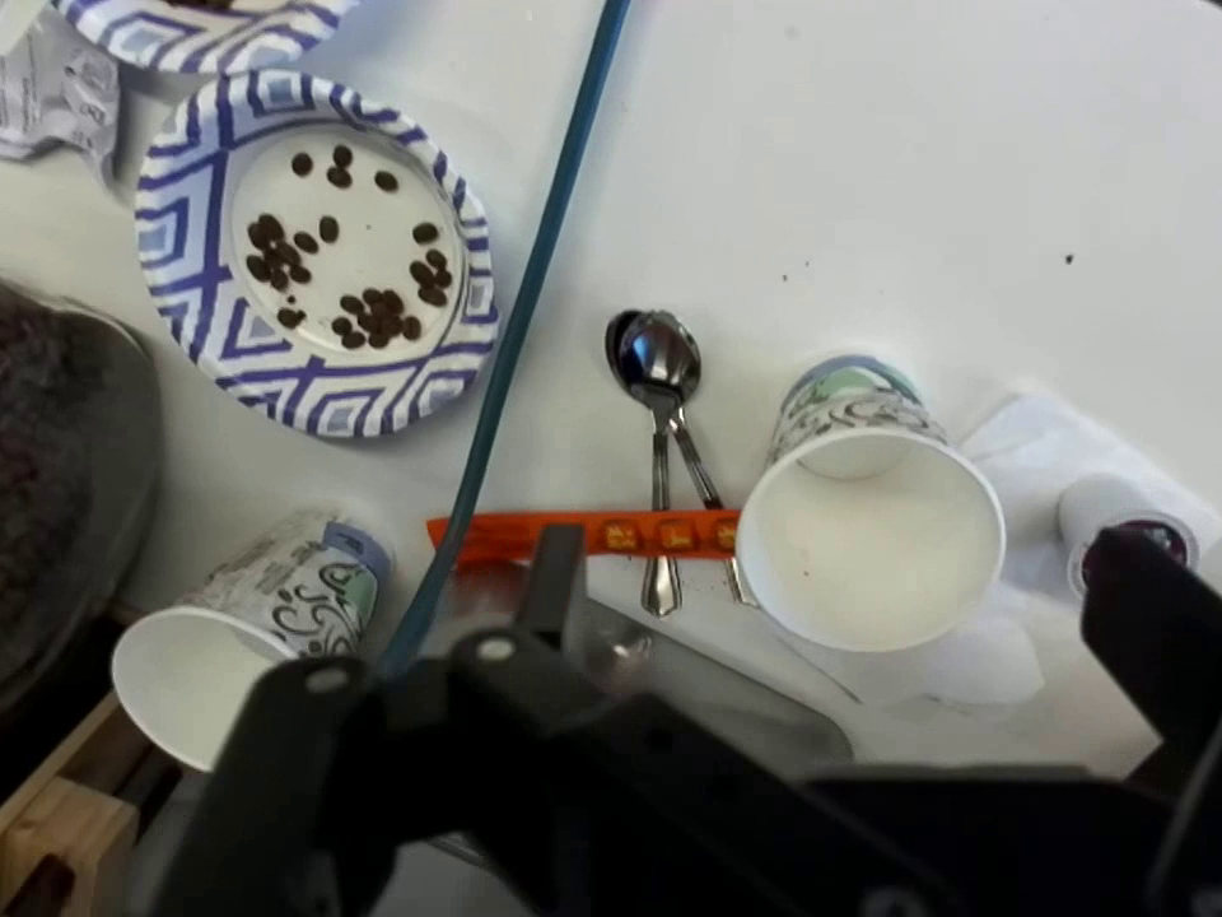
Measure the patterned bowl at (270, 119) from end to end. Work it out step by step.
Actual span ≈ 13.9 cm
Endpoints: (177, 341), (449, 165)
Span in pixels = √((449 − 177)² + (341 − 165)²) = 324 px
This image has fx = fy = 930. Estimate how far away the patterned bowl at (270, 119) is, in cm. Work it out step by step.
Distance = focal length × actual span ÷ span in pixels = 930 × 13.9 ÷ 324 = 39.9 cm
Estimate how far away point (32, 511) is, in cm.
38.6
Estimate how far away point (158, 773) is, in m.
0.489
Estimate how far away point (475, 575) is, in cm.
45.5
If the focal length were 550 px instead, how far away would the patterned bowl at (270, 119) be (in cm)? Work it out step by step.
Distance = focal length × actual span ÷ span in pixels = 550 × 13.9 ÷ 324 = 23.6 cm
